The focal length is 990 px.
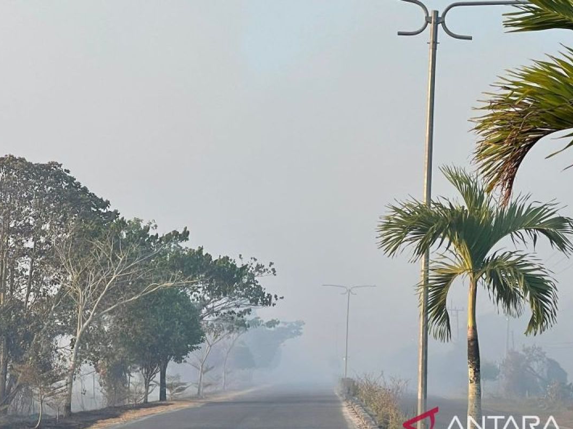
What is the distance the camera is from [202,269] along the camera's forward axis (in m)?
53.0

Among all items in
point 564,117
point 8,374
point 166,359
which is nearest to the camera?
point 564,117

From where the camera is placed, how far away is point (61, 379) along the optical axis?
33.0m

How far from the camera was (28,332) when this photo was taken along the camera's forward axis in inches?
1629

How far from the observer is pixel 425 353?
1931 centimetres

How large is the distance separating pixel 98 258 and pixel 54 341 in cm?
705

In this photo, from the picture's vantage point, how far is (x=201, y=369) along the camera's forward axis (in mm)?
75907

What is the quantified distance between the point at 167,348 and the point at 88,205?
9371 mm

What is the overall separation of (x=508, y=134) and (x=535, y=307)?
9.02 metres

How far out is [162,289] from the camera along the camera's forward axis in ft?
162

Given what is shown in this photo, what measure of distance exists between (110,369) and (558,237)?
117 feet

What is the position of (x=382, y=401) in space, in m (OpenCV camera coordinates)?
(3.06, 6.01, 31.52)

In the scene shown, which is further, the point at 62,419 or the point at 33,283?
the point at 33,283

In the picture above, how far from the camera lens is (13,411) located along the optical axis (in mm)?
42065

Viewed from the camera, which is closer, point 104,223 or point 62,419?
point 62,419

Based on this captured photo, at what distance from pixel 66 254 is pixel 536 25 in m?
35.6

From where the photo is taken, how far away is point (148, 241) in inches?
1831

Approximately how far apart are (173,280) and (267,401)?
8.54 m

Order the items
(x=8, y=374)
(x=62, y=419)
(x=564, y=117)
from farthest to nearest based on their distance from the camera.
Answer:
1. (x=8, y=374)
2. (x=62, y=419)
3. (x=564, y=117)

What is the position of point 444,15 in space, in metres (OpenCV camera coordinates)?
(3.09, -3.89, 19.24)

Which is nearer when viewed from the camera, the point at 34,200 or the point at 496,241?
the point at 496,241

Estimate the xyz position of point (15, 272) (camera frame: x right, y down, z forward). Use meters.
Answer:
(-12.14, 2.61, 44.32)

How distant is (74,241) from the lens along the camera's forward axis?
41.8 meters
